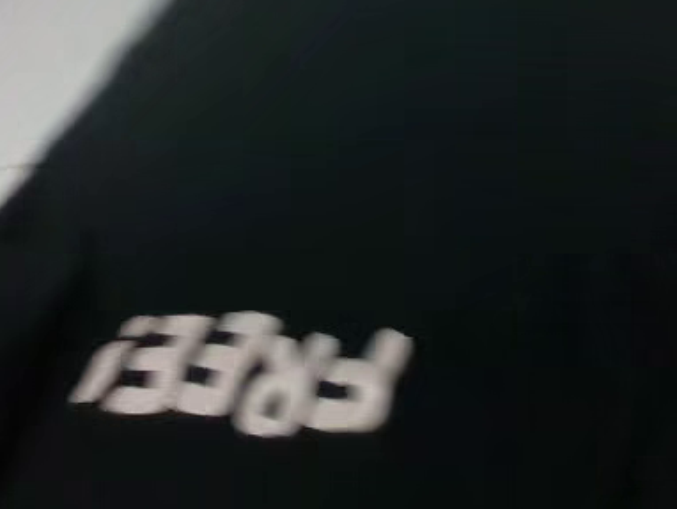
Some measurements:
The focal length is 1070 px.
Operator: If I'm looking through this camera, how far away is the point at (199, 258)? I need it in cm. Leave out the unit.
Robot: 56.4
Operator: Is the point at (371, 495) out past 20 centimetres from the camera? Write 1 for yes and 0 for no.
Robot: 1
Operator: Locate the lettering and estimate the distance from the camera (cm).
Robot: (247, 371), 48.4 centimetres
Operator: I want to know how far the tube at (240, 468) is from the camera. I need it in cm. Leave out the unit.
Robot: no tube visible
